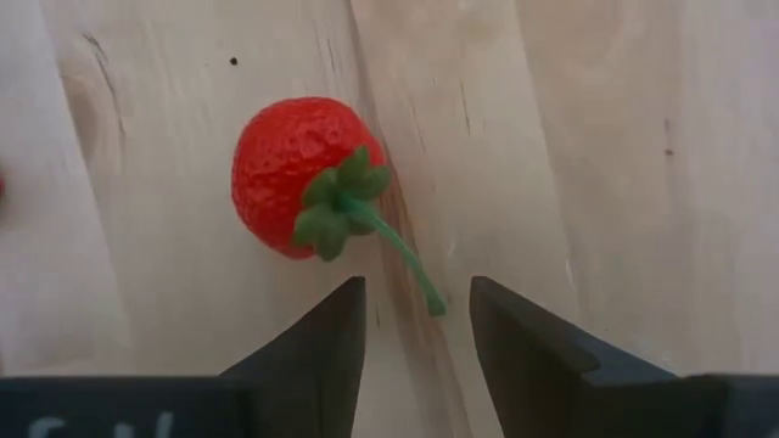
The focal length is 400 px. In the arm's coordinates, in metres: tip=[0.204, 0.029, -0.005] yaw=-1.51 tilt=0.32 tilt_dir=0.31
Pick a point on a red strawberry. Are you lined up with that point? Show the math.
Red strawberry: pixel (304, 177)
Spot straight below the gripper: (425, 281)
Offset right in the image ≈ -0.027 m
Offset up in the image ≈ 0.030 m
Image right, in the arm's axes = (cos(yaw), sin(yaw)) = (cos(-1.51), sin(-1.51)) = (0.061, -0.998)
Image up, in the arm's axes = (-sin(yaw), cos(yaw)) = (0.998, 0.061)
Move = offset right * image right + offset up * image up = -0.027 * (0.061, -0.998) + 0.030 * (0.998, 0.061) = (0.028, 0.029) m
New position = tip + move = (0.204, 0.029) + (0.028, 0.029) = (0.232, 0.058) m
Length of the move = sqrt(0.028^2 + 0.029^2) = 0.040 m
Lined up (within 0.02 m)? 0.040 >= 0.02, so no
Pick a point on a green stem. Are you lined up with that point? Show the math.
Green stem: pixel (402, 248)
Spot straight below the gripper: (425, 281)
Offset right in the image ≈ -0.006 m
Offset up in the image ≈ 0.010 m
Image right, in the arm's axes = (cos(yaw), sin(yaw)) = (cos(-1.51), sin(-1.51)) = (0.061, -0.998)
Image up, in the arm's axes = (-sin(yaw), cos(yaw)) = (0.998, 0.061)
Move = offset right * image right + offset up * image up = -0.006 * (0.061, -0.998) + 0.010 * (0.998, 0.061) = (0.010, 0.007) m
New position = tip + move = (0.204, 0.029) + (0.010, 0.007) = (0.214, 0.036) m
Length of the move = sqrt(0.010^2 + 0.007^2) = 0.012 m
Lined up (within 0.02 m)? 0.012 < 0.02, so yes
